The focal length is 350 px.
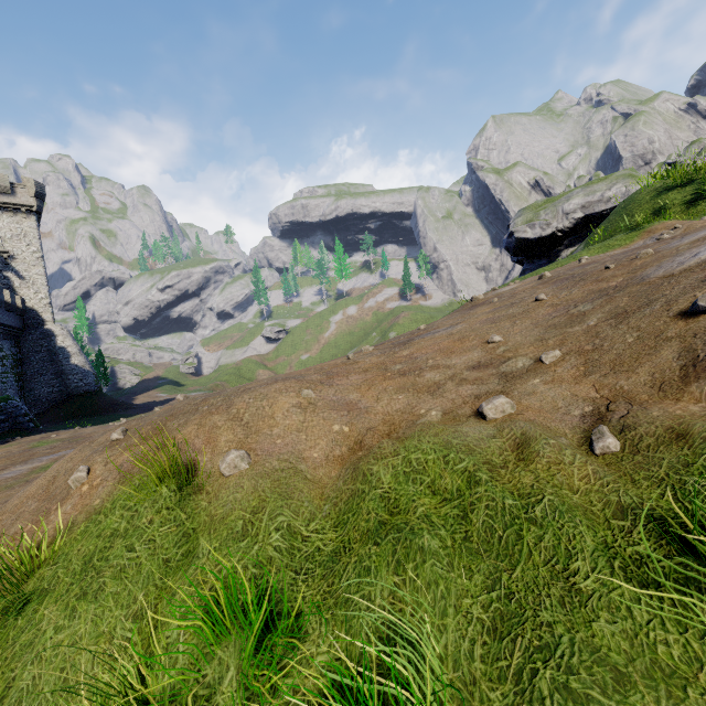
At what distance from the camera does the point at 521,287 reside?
30.6ft

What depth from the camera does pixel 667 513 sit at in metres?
1.97

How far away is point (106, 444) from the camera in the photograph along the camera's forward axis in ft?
16.1

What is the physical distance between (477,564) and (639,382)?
2.22 metres

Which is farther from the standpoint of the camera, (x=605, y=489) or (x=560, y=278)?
(x=560, y=278)

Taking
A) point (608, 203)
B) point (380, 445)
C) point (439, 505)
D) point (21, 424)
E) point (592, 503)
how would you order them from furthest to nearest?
point (608, 203)
point (21, 424)
point (380, 445)
point (439, 505)
point (592, 503)

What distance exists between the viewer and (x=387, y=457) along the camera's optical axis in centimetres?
333

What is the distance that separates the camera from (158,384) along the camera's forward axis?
66625mm

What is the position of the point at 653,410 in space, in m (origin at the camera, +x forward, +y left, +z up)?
(2.71, -2.31, -0.44)

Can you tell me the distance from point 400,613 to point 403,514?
2.30ft

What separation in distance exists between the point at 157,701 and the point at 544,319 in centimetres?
593

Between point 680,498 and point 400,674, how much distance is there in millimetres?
1889

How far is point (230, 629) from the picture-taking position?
247 cm

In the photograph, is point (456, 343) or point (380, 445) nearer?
point (380, 445)

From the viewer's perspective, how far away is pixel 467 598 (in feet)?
7.04

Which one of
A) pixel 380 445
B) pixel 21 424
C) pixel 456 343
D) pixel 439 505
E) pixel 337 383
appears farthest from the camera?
pixel 21 424

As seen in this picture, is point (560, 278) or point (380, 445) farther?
point (560, 278)

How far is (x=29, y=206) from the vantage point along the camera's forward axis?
121 feet

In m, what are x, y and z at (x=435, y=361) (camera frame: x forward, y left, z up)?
(5.43, -1.26, -0.13)

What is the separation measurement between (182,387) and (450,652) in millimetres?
74152

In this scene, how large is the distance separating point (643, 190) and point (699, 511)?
2093 cm

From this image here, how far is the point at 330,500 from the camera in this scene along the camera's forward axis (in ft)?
10.9

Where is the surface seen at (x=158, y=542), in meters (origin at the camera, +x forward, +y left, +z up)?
(3.22, 1.78, -1.73)
